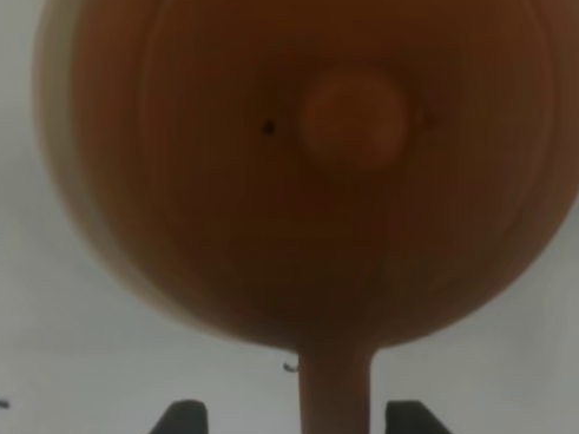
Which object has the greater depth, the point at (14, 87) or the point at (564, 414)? Of the point at (14, 87) and the point at (564, 414), the one sitting further away is the point at (564, 414).
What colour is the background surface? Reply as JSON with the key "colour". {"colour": "light grey"}
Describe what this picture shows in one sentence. A blurry close-up shows a large round brown-orange object with a narrow stem pointing down between two dark gripper tips, against a pale grey surface.
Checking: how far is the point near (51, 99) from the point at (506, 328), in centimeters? The direct distance between the point near (51, 99) and the point at (506, 328) works out to 11.5 centimetres.
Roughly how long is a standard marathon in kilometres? A standard marathon is about 42.2 kilometres long.
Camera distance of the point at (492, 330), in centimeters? The point at (492, 330) lies at roughly 17.2 centimetres from the camera.
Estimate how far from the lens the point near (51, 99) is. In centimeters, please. The depth of the point near (51, 99) is 14.5 centimetres.
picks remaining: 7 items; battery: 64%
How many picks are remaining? There are 7 items remaining to pick.
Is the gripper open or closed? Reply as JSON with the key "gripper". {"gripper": "open"}
